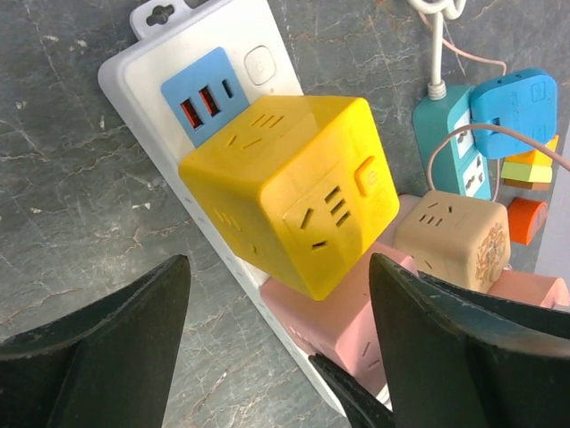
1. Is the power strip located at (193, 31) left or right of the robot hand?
left
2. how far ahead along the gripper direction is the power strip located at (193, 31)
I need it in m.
around 0.07 m
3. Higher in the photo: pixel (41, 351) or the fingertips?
the fingertips
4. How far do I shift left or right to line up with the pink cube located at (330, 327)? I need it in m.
0.02 m right
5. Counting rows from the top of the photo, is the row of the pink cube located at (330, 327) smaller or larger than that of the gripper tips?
larger
